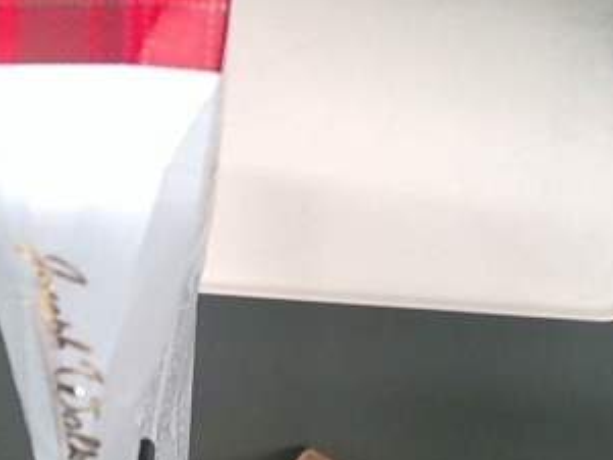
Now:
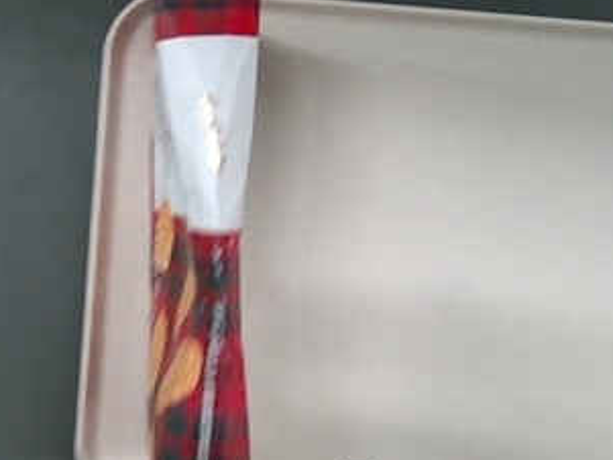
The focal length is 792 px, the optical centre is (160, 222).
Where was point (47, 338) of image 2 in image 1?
hidden
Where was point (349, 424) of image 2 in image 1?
[313, 219]
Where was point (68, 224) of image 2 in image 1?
hidden
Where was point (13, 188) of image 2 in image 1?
hidden
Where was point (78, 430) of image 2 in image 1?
hidden
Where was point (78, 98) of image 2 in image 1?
out of view
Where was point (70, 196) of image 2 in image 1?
hidden
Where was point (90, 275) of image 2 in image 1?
hidden
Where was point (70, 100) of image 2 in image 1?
out of view
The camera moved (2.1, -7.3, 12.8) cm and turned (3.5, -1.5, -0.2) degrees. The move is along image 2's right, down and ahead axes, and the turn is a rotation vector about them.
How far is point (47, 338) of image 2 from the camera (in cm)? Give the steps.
Same point in image 1: hidden, so can't triangulate
Depth by eye ≈ 40.6 cm
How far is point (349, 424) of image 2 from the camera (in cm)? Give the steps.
Same point in image 1: (313, 219)
Lens distortion: small
Without the rotation = (313, 219) rotated by (-3.5, 1.5, 0.2) degrees = (335, 268)
Parallax in y = 268 - 424 = -156 px
Pixels from centre = 268 - 222 = 46 px
Depth = (focal length × move down - pixels from centre × move ahead) / parallax = (792 × (-7.3) - 46 × 12.8) / (-156) = (-5781.6 - 588.8) / (-156) = -6370.4 / (-156) = 40.8 cm
